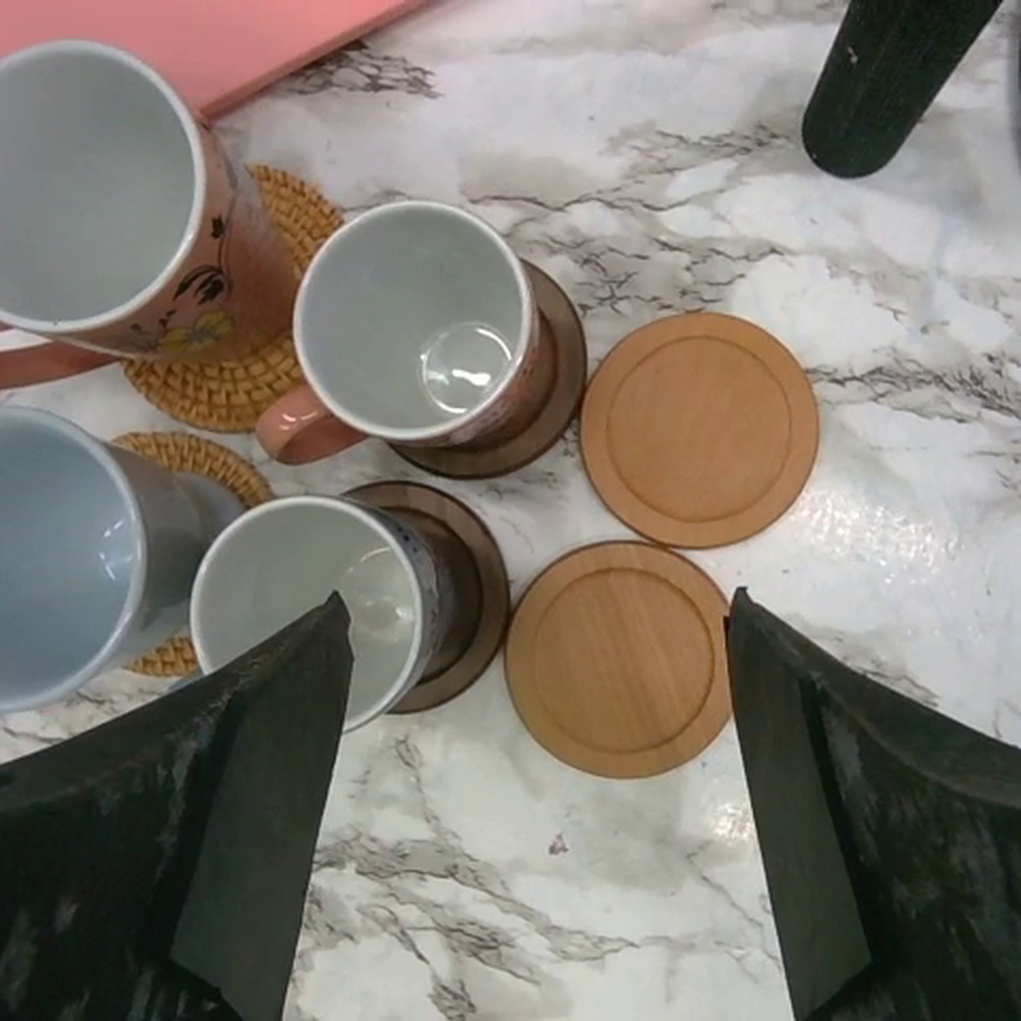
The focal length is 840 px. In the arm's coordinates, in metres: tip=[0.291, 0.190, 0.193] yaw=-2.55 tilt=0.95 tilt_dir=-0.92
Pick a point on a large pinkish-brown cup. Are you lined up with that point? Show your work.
Large pinkish-brown cup: pixel (67, 192)
Going straight down, the gripper lands at: (588, 601)
Gap right in the picture ≈ -0.163 m
Gap up in the picture ≈ 0.134 m
Picture right, in the arm's axes = (cos(yaw), sin(yaw)) = (cos(-2.55), sin(-2.55)) = (-0.830, -0.558)
Picture up, in the arm's axes = (-sin(yaw), cos(yaw)) = (0.558, -0.830)
Move = gap right · picture right + gap up · picture up = -0.163 · (-0.830, -0.558) + 0.134 · (0.558, -0.830) = (0.210, -0.020) m
New position = tip + move = (0.291, 0.190) + (0.210, -0.020) = (0.501, 0.170) m
Distance to move = √(0.210² + (-0.020)²) = 0.211 m
Lined up (within 0.02 m)? 0.211 ≥ 0.02, so no
